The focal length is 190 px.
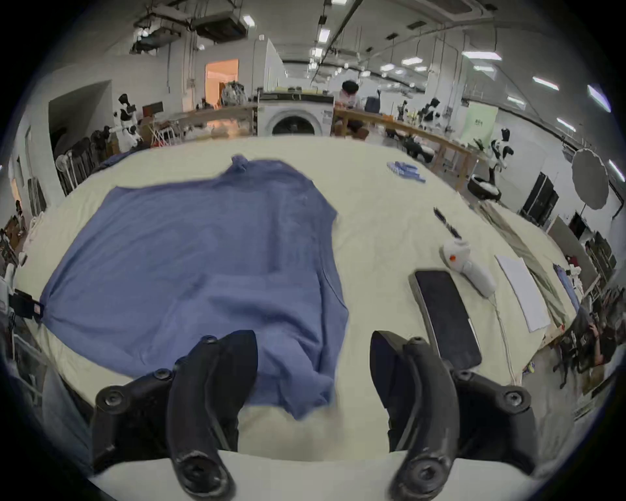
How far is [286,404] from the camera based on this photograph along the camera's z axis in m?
0.13

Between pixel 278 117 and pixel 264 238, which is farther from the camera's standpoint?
pixel 278 117

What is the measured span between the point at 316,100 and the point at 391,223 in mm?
1355

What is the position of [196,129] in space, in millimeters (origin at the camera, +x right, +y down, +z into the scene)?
(-1328, -1385, 1542)

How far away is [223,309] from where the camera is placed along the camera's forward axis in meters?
0.19

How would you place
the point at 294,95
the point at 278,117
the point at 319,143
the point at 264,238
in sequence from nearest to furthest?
the point at 264,238 → the point at 319,143 → the point at 294,95 → the point at 278,117

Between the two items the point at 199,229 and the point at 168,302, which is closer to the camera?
the point at 168,302

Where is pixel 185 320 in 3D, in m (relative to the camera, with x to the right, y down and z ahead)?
(-0.150, 0.082, 0.175)

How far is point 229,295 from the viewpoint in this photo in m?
0.20

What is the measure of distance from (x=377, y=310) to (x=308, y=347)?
0.327 feet

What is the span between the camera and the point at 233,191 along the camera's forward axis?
14.85 inches

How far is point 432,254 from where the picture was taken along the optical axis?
0.30 meters

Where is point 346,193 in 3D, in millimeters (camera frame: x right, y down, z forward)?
(79, -134, 418)

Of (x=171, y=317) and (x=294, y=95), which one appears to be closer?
(x=171, y=317)

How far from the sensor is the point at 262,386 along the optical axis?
137 millimetres

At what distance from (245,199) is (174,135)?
4833 mm

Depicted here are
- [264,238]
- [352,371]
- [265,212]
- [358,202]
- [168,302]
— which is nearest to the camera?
[352,371]

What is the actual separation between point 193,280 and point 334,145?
0.82 metres

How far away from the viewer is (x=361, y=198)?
0.41 metres

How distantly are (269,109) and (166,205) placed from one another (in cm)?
128.0

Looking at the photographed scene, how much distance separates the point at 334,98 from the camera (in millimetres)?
1129

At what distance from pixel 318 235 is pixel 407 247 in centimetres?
16.0

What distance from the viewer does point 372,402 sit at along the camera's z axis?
0.14m
